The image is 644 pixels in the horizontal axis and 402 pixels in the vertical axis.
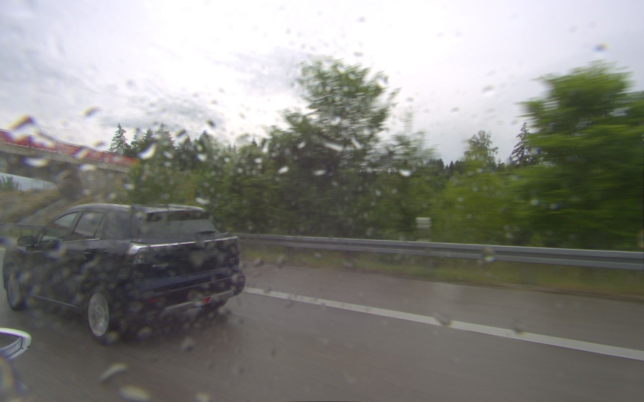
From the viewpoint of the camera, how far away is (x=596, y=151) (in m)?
8.04

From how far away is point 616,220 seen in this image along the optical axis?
29.8ft

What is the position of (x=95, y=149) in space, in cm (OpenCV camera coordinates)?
(-2326, -567, 3375)

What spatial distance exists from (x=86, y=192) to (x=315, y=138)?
31248 mm

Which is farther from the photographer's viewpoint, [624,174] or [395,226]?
[395,226]

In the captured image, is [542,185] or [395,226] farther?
[395,226]

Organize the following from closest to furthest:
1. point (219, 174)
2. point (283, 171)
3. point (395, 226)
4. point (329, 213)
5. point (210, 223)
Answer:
point (210, 223) < point (329, 213) < point (395, 226) < point (283, 171) < point (219, 174)

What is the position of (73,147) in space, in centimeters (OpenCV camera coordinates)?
(-2445, -561, 3234)

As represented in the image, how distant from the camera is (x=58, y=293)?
168 inches

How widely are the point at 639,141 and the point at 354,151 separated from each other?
324 inches

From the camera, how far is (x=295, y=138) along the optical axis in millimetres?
11289

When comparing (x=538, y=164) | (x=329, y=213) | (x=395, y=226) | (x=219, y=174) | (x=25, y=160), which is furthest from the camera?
(x=25, y=160)

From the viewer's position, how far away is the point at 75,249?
12.9 ft

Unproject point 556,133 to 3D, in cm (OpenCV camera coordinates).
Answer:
(611, -185, 859)

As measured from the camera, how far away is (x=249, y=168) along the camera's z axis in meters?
15.3

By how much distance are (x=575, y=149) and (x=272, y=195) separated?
35.0 feet

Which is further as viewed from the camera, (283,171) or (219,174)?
(219,174)

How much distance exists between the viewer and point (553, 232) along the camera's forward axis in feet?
28.9

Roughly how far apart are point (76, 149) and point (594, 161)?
39.6 meters

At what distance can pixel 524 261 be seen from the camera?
21.4 ft

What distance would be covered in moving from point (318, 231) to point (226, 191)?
5.46m

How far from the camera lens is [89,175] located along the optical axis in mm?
33406

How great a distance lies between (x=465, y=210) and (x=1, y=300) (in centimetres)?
1138
